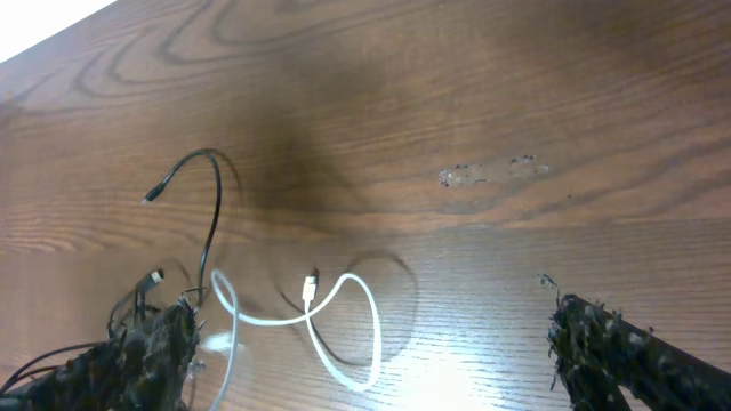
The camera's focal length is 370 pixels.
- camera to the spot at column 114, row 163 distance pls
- 20.1 in
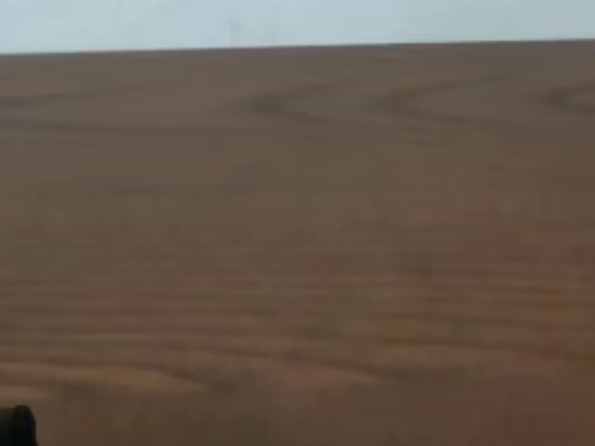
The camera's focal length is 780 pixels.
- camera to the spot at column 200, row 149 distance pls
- 19.2 in
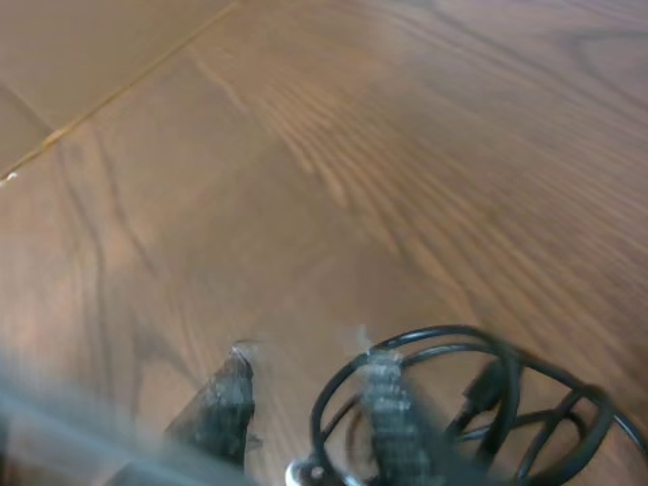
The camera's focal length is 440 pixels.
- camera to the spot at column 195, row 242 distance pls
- 17.0 in
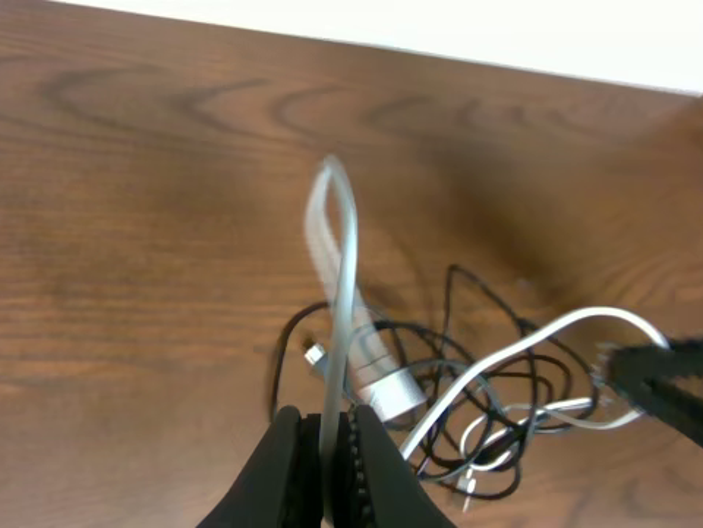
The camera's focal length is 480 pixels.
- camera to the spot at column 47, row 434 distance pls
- 12.6 in
